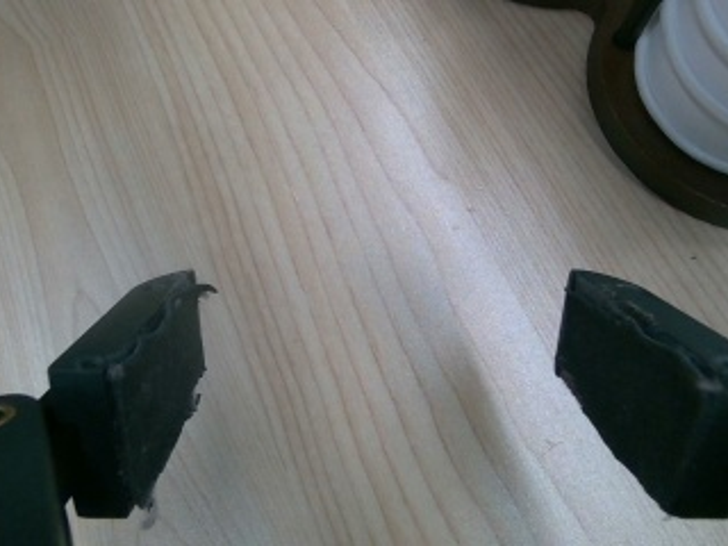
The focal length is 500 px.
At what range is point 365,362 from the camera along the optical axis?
0.15m

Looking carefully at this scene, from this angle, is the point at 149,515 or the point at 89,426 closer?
the point at 89,426

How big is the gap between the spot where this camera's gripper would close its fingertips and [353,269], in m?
0.05

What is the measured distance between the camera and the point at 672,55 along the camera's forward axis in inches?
5.49

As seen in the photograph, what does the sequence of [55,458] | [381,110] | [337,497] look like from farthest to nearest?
1. [381,110]
2. [337,497]
3. [55,458]

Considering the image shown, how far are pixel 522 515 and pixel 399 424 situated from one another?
0.04 m

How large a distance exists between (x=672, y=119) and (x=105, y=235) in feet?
0.60

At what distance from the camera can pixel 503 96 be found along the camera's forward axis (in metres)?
0.17

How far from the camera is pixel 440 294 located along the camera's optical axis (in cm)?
15.5

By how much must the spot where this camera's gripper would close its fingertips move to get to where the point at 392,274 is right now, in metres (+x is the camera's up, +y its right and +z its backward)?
(0.008, 0.006, -0.045)

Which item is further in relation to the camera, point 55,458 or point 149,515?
point 149,515

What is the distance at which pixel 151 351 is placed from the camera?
0.238ft

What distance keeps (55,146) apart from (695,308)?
220mm

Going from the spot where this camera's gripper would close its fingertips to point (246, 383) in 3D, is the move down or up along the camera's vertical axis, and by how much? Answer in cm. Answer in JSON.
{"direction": "down", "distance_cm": 2.5}

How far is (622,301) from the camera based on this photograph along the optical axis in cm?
8.2

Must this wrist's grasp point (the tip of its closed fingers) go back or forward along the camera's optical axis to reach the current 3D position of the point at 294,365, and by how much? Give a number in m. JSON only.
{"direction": "forward", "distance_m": 0.038}

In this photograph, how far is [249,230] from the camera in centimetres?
16.3

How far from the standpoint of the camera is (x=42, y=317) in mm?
159

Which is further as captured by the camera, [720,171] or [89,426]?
[720,171]

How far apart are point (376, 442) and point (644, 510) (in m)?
0.07

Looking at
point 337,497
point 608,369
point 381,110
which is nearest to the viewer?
point 608,369

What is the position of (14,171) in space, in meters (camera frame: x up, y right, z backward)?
(0.037, -0.128, -0.173)

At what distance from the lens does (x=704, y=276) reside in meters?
0.15

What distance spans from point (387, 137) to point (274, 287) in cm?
6.4

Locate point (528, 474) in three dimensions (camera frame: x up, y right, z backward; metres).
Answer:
(-0.057, 0.046, -0.140)

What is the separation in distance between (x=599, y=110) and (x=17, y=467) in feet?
0.58

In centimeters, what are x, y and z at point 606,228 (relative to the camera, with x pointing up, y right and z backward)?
(1.4, 7.6, -15.8)
